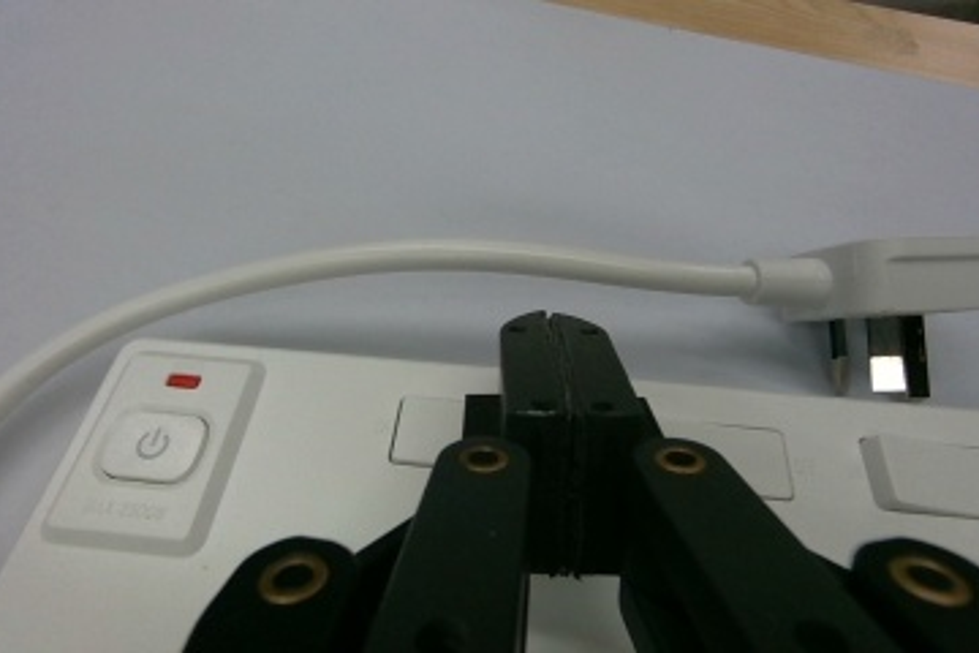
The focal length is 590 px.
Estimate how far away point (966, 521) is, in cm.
10.3
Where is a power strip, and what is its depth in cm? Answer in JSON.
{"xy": [243, 447], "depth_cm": 11.0}
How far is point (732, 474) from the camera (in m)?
0.068
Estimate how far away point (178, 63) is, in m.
0.226
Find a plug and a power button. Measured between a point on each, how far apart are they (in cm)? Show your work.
Plug: pixel (904, 278), depth ≈ 12.3 cm
Power button: pixel (156, 442), depth ≈ 11.0 cm
Offset in the image plane ≈ 15.2 cm
Depth offset = 12.3 - 11.0 = 1.3 cm
Distance = √(offset in the image plane² + depth offset²) = √(15.2² + 1.3²) = 15.3 cm
